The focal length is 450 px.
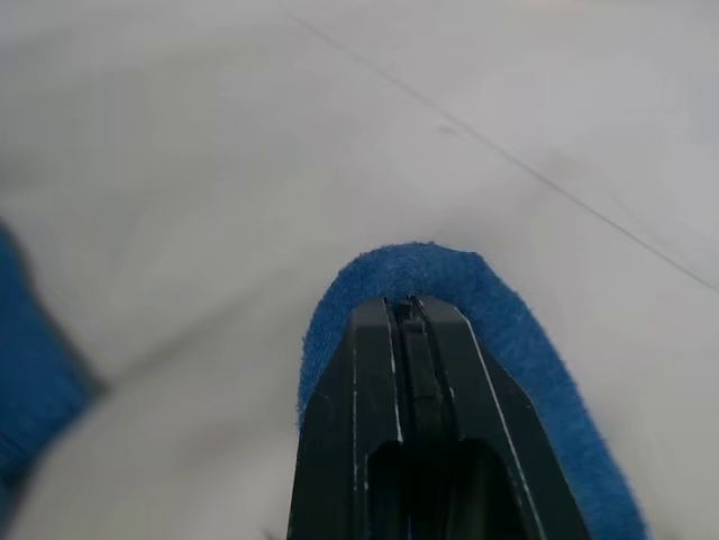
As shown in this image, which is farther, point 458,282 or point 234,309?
point 234,309

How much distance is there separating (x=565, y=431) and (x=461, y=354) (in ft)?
0.182

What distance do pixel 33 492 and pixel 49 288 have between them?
0.077m

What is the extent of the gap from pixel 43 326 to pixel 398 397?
0.160 meters

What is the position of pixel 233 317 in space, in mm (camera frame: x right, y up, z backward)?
(-45, -18, -168)

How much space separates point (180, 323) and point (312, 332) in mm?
81

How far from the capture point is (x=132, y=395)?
151 millimetres

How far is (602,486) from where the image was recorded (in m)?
0.100

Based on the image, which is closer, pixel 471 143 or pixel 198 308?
pixel 198 308

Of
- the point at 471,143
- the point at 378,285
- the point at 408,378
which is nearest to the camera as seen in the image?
the point at 408,378

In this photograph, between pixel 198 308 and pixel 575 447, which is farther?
pixel 198 308

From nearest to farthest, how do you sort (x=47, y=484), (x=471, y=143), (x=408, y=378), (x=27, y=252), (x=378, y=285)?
(x=408, y=378) → (x=378, y=285) → (x=47, y=484) → (x=27, y=252) → (x=471, y=143)

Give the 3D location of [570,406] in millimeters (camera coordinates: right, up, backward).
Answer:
(53, -33, -107)

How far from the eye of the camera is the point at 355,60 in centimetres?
28.7

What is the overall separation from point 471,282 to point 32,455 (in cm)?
14.6

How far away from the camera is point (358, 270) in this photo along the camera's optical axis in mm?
107

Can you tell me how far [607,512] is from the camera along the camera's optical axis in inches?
3.83

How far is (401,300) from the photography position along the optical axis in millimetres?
97

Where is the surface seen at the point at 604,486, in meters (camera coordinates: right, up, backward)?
(0.058, -0.050, -0.101)

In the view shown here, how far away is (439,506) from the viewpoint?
0.199 ft

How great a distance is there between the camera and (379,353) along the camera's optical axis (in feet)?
0.225

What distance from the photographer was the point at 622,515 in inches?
3.89
